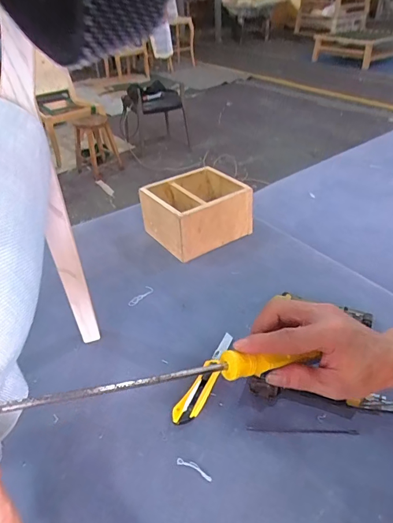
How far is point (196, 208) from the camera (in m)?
0.991
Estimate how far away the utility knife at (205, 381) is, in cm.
69.6
